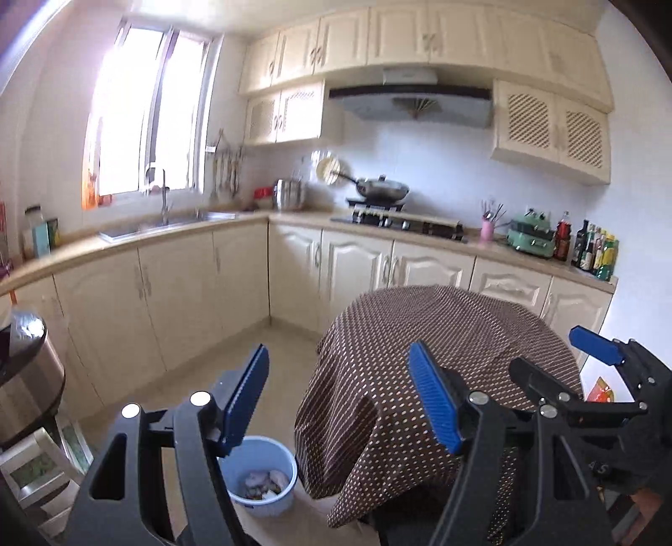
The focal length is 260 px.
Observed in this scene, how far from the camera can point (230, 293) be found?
1.417 metres

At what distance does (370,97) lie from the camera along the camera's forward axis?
3.862ft

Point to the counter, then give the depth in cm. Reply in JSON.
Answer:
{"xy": [123, 245], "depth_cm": 78.3}

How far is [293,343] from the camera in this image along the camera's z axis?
1.639 m

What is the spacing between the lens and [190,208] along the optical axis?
1576mm

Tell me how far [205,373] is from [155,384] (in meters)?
0.309

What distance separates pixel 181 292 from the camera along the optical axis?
110.3 cm

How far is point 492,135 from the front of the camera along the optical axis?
4.174ft

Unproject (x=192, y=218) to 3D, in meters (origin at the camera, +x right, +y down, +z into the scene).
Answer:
(-0.960, -0.409, 1.489)

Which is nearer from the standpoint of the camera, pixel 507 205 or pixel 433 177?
pixel 507 205

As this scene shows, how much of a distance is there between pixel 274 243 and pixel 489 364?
1437mm

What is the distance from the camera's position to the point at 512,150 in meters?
1.021

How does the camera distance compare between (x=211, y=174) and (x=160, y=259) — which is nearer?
(x=160, y=259)

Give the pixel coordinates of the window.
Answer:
(142, 126)

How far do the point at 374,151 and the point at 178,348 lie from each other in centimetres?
177.5

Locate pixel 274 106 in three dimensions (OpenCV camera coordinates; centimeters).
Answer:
(-48.8, -133.7, 162.1)

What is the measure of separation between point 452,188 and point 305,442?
1.621 m

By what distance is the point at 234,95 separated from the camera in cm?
156.7

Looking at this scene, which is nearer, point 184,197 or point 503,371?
point 503,371
